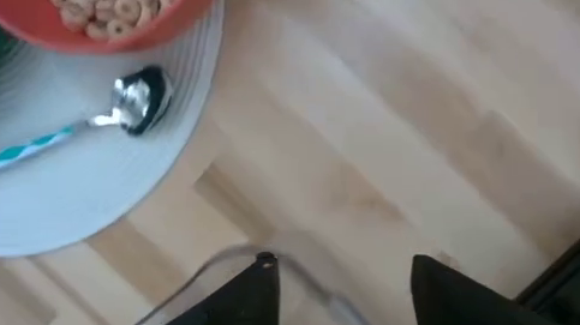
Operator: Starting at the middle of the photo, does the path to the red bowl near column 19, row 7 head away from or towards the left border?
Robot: towards
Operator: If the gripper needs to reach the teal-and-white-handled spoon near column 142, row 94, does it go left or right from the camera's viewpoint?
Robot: left
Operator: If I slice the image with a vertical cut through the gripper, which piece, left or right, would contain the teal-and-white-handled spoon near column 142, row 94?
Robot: left
